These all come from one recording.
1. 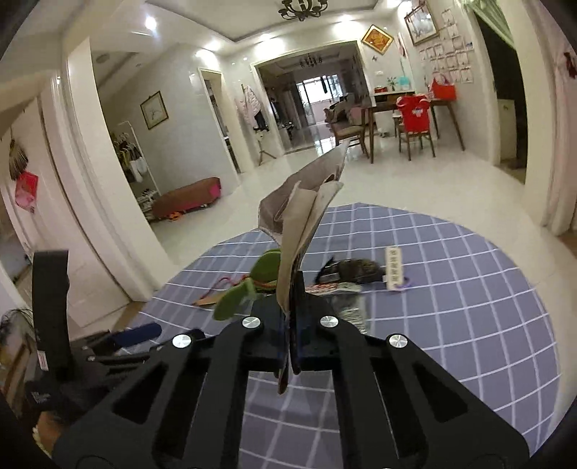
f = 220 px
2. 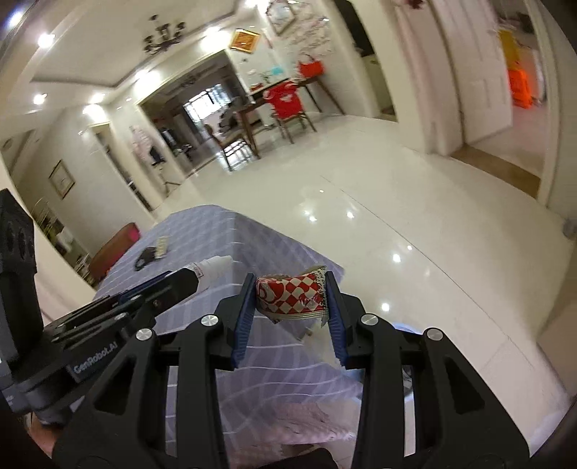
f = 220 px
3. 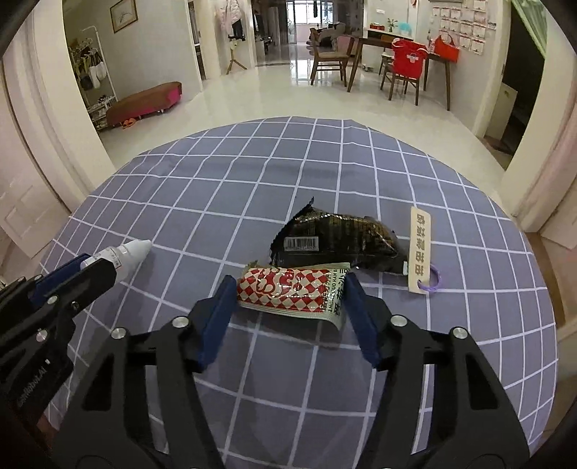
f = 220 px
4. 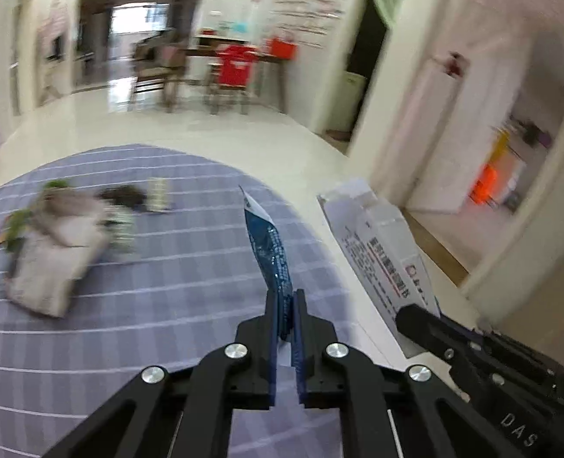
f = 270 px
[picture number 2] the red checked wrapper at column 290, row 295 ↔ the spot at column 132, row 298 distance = 0.3 feet
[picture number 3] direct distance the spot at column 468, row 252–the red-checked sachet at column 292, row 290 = 0.4 feet
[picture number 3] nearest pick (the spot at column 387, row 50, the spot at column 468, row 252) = the spot at column 468, row 252
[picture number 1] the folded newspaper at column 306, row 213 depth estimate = 0.3 feet
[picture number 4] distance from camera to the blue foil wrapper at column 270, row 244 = 0.4 feet
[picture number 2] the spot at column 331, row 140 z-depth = 7.6 feet
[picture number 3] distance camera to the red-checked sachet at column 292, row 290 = 0.3 feet
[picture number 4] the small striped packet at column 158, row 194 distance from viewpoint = 1.1 feet
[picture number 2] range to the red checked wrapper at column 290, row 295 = 0.4 feet
